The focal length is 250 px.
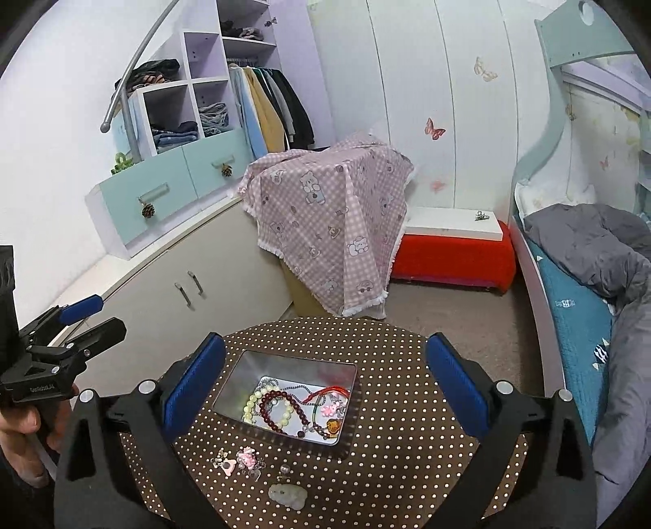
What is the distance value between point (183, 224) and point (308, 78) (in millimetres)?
1135

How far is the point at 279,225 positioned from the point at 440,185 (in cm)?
99.3

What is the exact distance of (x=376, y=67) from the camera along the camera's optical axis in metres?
1.093

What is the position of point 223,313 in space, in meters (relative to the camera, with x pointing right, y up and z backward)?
(-0.419, -0.197, -0.974)

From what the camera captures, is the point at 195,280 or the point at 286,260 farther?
the point at 286,260

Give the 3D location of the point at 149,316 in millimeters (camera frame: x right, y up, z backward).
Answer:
(-572, -167, -664)

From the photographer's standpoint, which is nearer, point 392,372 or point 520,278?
point 392,372

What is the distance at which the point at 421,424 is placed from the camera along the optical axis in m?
0.226

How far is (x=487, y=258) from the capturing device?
1.125 metres

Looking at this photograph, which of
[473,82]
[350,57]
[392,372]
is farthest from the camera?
[350,57]

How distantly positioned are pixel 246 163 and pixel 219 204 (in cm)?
27.7

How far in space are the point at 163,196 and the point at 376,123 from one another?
1.208 m

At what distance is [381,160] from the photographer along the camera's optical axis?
109.1 cm

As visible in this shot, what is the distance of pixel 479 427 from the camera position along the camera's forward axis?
0.181ft

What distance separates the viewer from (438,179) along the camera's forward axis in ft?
4.403

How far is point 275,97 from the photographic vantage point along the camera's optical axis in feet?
3.635

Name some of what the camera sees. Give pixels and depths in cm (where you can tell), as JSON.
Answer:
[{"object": "shiny metal tin", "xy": [285, 366], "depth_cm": 28.5}, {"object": "bead bracelets", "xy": [281, 407]}]

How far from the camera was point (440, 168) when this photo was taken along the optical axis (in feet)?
4.273
